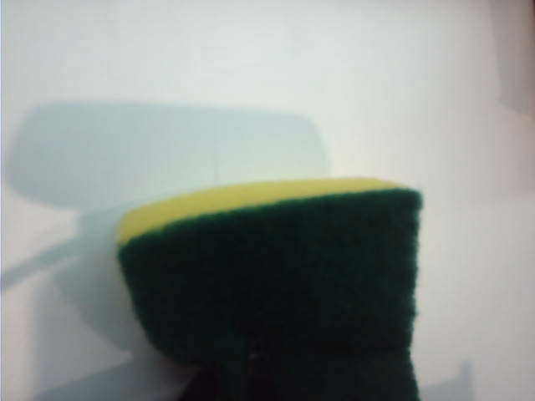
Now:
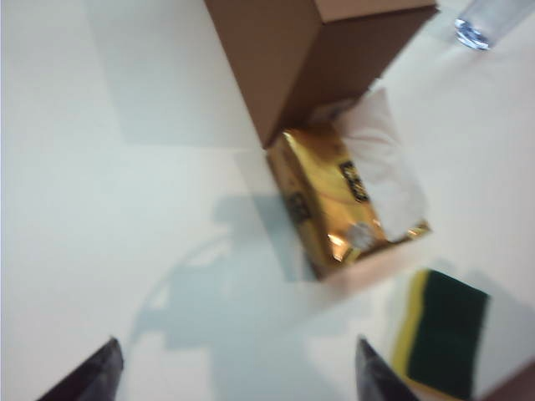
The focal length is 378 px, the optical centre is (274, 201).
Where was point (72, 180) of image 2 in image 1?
out of view
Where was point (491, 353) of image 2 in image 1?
out of view
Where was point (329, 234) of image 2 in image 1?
out of view
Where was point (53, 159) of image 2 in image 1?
out of view
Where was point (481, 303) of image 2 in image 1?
out of view
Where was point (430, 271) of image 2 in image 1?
out of view
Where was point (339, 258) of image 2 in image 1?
out of view
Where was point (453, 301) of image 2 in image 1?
out of view
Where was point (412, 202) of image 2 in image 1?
out of view
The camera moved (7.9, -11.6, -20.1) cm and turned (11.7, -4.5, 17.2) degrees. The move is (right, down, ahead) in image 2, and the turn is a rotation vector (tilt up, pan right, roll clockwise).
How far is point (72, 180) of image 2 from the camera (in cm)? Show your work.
In image 1: out of view, so can't triangulate
Estimated depth ≈ 32.8 cm
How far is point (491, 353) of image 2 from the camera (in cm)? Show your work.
In image 1: out of view, so can't triangulate
Estimated depth ≈ 38.1 cm
